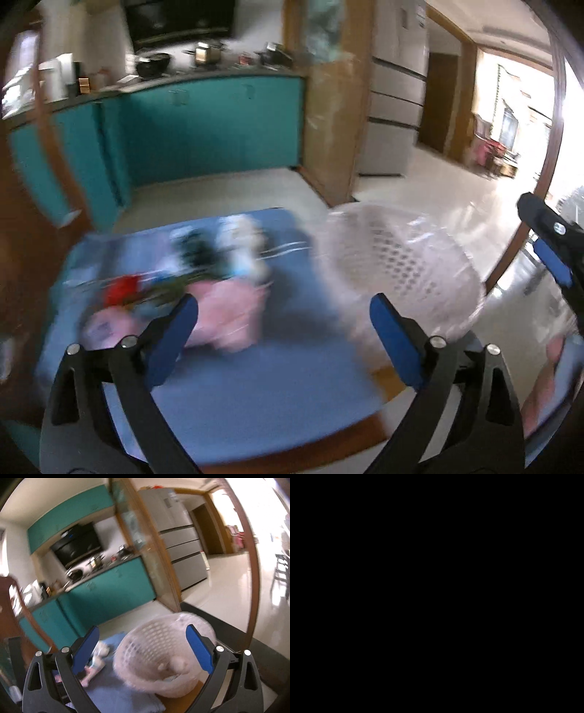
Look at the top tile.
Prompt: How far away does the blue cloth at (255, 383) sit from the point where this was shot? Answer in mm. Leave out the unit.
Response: 190

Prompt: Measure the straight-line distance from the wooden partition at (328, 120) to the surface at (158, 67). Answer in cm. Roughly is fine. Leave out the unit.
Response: 126

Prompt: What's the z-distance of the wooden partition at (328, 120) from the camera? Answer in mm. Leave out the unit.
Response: 1148

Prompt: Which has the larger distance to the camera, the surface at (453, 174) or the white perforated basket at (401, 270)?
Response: surface at (453, 174)

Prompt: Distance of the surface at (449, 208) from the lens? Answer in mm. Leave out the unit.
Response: 1480

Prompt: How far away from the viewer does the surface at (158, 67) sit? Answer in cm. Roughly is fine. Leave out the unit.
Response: 107

